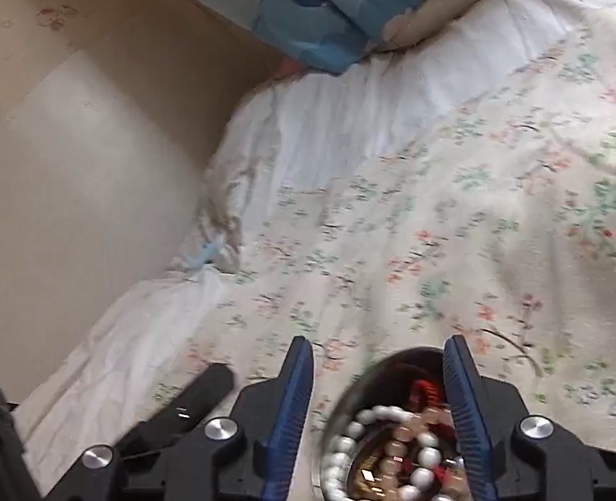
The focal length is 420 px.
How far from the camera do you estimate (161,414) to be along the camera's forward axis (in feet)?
0.557

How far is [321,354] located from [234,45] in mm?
1153

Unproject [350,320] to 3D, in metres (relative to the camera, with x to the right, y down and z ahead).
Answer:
(0.034, 0.057, 0.343)

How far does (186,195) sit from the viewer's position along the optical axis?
98.4cm

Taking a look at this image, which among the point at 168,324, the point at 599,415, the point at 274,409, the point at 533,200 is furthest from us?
the point at 168,324

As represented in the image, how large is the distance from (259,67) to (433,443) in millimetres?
1257

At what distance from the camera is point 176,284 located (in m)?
0.700

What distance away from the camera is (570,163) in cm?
21.2

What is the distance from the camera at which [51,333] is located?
74.4 cm

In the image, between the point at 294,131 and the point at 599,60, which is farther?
the point at 294,131

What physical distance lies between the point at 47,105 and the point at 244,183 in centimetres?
57.7

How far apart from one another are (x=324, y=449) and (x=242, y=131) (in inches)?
29.28

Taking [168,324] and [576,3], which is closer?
[576,3]

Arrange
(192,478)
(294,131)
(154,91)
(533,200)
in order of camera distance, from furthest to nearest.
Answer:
(154,91), (294,131), (533,200), (192,478)

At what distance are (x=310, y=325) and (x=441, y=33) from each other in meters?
0.586

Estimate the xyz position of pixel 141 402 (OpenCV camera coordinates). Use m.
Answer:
(-0.207, 0.180, 0.461)

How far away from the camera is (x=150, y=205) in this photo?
3.057 feet

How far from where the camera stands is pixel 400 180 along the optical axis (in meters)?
0.463

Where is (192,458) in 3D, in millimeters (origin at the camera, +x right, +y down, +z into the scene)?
(-23, 39, 72)

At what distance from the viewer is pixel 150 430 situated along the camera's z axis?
0.147 meters

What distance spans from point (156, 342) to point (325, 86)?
568 mm

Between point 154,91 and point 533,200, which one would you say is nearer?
point 533,200

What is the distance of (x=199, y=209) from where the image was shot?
97.5cm
